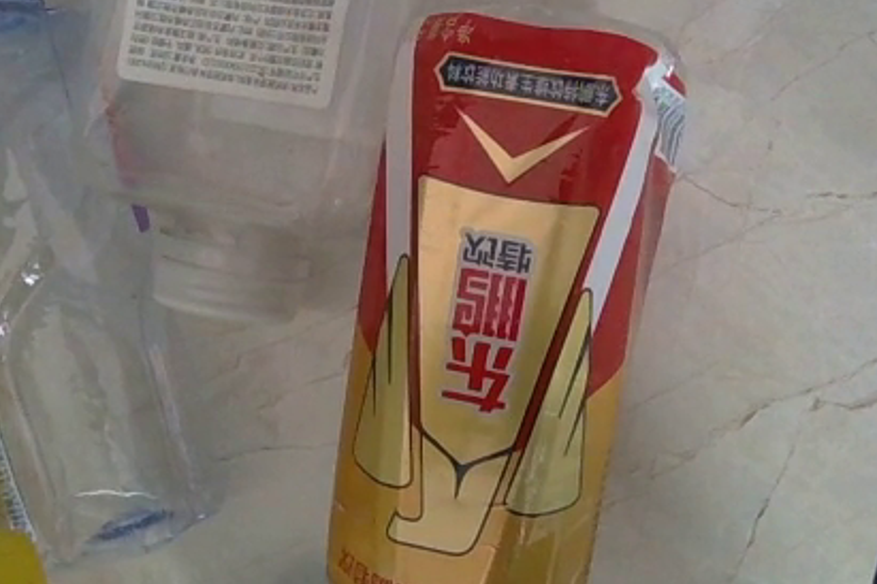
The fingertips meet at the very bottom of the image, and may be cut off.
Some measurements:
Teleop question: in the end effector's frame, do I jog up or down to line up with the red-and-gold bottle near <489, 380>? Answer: Shift down.
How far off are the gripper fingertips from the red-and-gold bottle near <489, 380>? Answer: I'd put it at 0.084 metres.
